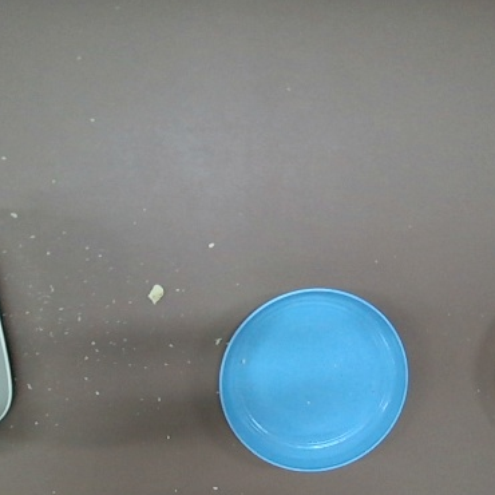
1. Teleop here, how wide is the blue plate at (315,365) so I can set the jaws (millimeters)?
197 millimeters.
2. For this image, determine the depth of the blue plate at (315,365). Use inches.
21.9 inches.
